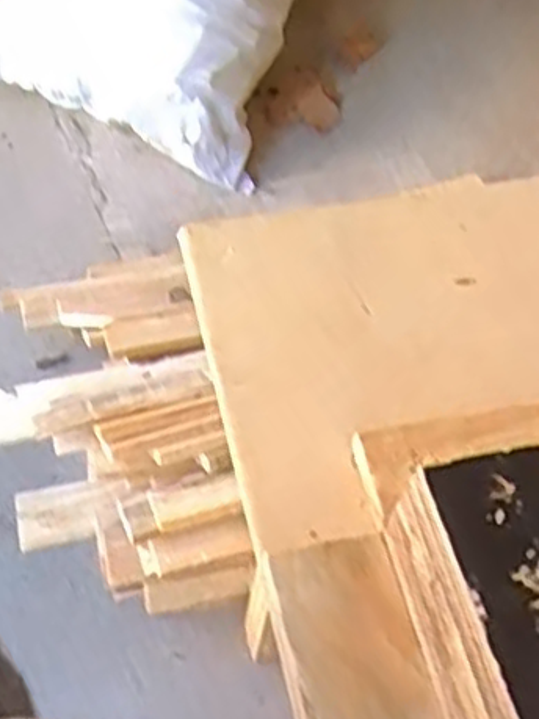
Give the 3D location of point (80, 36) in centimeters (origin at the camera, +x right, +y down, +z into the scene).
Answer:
(-28.9, -49.3, 134.2)

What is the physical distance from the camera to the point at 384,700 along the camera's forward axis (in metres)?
0.44

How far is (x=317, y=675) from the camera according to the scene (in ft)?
1.44

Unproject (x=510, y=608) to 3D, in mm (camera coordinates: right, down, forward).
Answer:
(94, 96, 383)

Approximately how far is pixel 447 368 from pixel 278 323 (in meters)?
0.10

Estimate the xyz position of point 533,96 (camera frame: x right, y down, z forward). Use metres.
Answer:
(0.458, -0.456, 1.570)

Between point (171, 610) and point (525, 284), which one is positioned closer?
point (525, 284)

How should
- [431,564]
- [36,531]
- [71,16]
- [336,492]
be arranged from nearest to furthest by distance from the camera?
[431,564], [336,492], [36,531], [71,16]

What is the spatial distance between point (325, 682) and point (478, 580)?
0.319 feet

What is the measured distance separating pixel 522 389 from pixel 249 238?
0.19 meters

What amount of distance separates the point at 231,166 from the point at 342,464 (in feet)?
3.23

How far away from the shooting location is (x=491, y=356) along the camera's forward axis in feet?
1.86

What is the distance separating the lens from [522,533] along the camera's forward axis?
40.2cm

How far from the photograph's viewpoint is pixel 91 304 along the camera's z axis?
3.677 feet

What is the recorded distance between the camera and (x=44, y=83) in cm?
142.9

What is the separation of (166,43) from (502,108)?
2.021 ft

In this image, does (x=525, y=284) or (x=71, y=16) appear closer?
(x=525, y=284)

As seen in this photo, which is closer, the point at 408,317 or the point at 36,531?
the point at 408,317

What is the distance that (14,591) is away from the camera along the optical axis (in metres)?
1.09

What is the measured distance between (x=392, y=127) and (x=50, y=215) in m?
0.60

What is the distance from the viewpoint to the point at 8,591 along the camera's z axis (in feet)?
3.59

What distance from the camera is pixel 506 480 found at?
414 millimetres

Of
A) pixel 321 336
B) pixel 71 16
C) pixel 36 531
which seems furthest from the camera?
pixel 71 16
